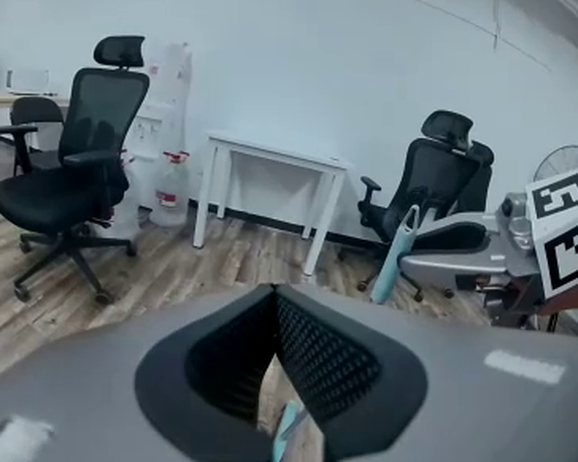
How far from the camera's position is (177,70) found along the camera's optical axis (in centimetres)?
138.1

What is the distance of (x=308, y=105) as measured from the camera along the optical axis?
1.627m

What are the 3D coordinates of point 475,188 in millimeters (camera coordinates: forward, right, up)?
(1760, 1586, 285)

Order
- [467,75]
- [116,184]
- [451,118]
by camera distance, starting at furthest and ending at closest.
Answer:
[467,75] > [451,118] > [116,184]

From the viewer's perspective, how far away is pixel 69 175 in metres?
0.907

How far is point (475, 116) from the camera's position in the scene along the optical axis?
1.618 m

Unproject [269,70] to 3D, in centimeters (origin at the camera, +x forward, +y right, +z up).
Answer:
(150.8, -13.3, 118.1)

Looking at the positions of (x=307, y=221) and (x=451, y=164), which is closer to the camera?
(x=451, y=164)

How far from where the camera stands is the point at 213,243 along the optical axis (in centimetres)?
163.2

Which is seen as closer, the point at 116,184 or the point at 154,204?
the point at 116,184

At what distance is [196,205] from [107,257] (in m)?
0.925

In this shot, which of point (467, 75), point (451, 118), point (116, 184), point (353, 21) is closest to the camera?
point (116, 184)

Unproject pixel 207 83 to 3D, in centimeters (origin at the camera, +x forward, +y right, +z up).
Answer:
(155.0, -63.3, 112.9)

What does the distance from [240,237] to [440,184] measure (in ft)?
4.577

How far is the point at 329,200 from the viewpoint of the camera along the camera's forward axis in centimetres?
137.0

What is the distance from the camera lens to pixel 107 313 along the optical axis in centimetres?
90.2

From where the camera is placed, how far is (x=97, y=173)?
760 mm

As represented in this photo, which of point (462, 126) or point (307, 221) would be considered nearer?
point (462, 126)

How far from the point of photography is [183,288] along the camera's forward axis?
3.954 feet

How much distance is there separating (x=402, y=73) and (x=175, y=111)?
1795 mm

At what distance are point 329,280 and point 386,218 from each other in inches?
21.38

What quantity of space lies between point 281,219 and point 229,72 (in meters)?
1.276

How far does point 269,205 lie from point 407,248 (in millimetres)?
1766
